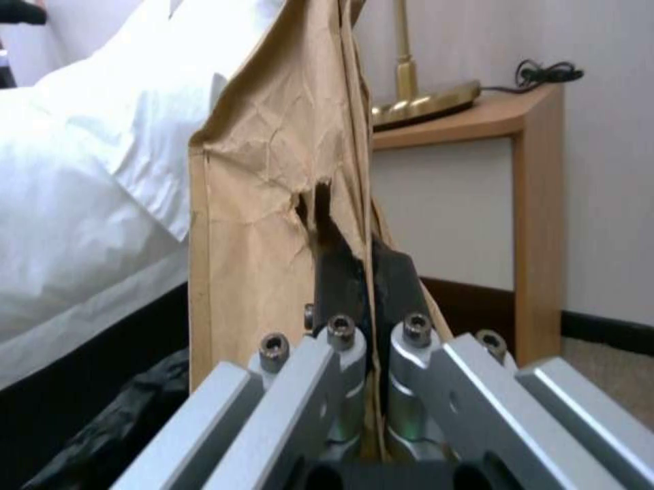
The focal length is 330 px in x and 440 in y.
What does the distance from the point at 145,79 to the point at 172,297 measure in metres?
0.230

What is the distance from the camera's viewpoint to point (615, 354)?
2.262 ft

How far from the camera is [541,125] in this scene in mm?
428

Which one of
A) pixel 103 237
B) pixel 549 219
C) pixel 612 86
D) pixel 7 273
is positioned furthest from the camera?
pixel 612 86

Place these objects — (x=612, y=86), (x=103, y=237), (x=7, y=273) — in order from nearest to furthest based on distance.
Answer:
(x=7, y=273) → (x=103, y=237) → (x=612, y=86)

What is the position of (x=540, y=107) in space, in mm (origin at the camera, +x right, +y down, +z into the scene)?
(270, -131, 420)

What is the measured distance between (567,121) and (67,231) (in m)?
0.847

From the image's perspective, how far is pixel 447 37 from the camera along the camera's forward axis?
2.483 feet

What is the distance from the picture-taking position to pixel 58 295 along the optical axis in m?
0.387

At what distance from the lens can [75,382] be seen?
41.8cm

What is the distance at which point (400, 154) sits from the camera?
0.450m

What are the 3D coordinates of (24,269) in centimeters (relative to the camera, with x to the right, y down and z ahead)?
(-33.4, 2.1, 36.3)

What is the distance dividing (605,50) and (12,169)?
905mm

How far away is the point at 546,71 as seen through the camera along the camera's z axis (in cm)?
56.4

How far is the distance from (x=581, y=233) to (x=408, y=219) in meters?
0.470

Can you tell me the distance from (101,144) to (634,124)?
86.5 cm

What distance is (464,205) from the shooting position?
0.419 m

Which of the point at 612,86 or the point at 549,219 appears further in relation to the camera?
the point at 612,86

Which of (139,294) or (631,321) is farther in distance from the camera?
(631,321)

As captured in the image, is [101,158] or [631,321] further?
[631,321]

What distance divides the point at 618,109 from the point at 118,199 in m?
0.836

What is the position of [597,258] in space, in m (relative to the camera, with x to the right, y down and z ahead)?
(0.561, 0.022, 0.688)

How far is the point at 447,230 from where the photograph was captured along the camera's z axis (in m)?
0.445
